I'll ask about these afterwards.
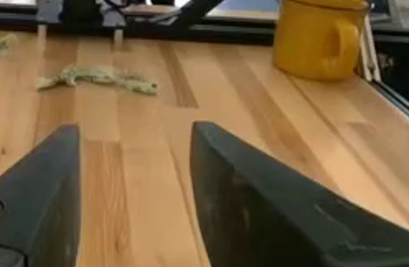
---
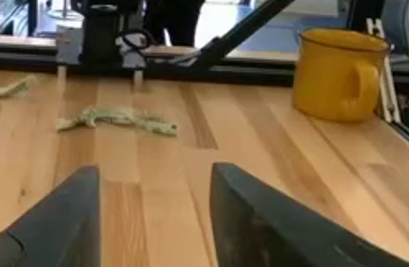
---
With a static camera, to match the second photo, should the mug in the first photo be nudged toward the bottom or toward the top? toward the bottom
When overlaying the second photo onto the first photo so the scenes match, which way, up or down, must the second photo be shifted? up
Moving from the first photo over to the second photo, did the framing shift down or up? up
